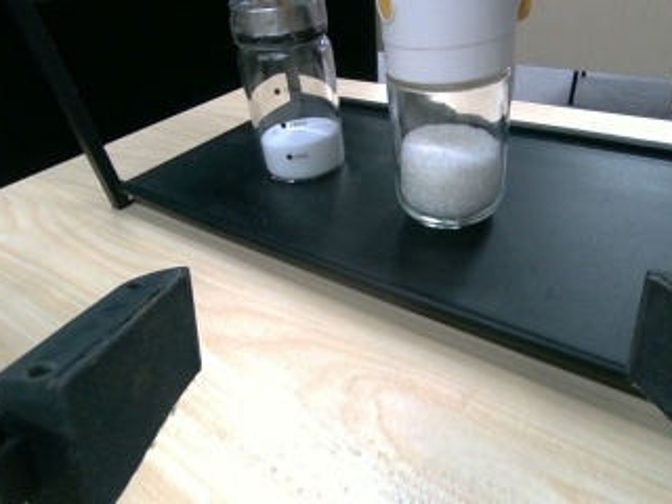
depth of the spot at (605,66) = 131.4 cm
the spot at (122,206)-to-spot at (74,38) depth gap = 40.4 cm
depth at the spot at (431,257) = 23.0 cm
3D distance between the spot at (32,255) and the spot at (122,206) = 6.2 cm
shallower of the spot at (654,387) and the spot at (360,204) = The spot at (654,387)
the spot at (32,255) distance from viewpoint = 29.9 cm
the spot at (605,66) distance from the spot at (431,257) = 144.2 cm
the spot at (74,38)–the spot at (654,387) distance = 87.9 cm
